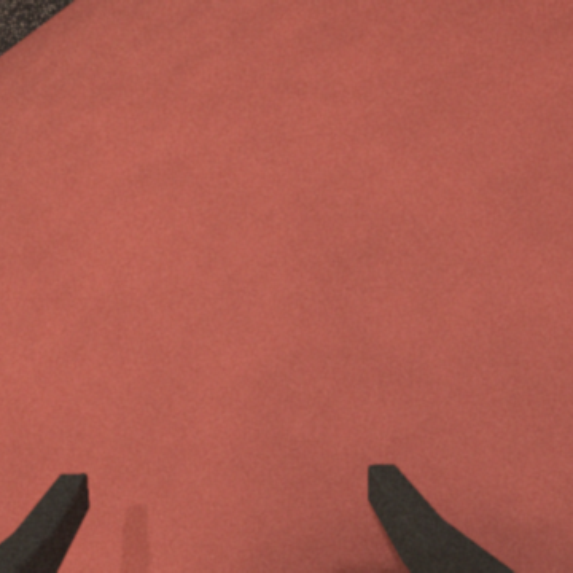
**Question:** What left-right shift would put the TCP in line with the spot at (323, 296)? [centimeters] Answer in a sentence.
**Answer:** The lateral offset of the spot at (323, 296) from the gripper fingertips is 5.0 cm to the right.

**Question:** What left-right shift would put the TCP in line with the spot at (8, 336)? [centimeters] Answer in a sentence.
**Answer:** The lateral offset of the spot at (8, 336) from the gripper fingertips is 16.1 cm to the left.

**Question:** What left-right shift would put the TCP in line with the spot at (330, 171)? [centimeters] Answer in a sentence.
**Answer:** The lateral offset of the spot at (330, 171) from the gripper fingertips is 6.5 cm to the right.

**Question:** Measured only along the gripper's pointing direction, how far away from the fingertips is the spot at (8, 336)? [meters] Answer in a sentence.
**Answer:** The forward offset of the spot at (8, 336) from the gripper's fingertips along the approach axis is 0.169 m.

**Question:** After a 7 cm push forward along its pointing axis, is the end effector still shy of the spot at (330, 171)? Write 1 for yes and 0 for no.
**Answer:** 1

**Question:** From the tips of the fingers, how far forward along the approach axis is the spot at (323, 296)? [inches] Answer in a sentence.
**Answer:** Counting only the direction the gripper points, the spot at (323, 296) is ahead of the jaw tips by 2.9 in.

